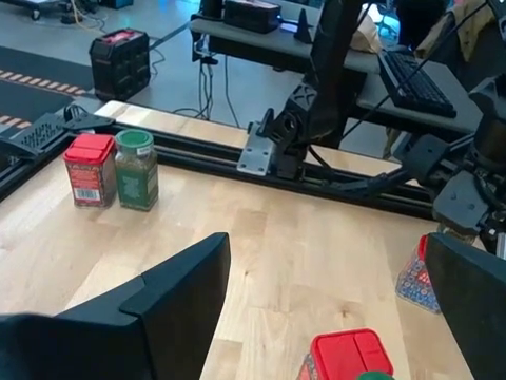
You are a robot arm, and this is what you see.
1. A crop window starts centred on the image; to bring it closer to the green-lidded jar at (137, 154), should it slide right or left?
left
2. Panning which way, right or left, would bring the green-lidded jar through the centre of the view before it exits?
left
